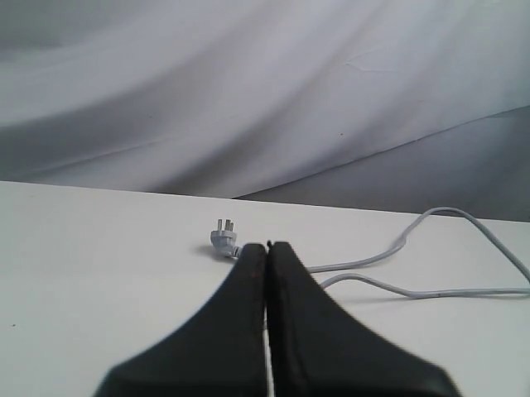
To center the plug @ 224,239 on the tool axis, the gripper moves 5 cm left and 19 cm down.
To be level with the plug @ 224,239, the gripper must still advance 37 cm.
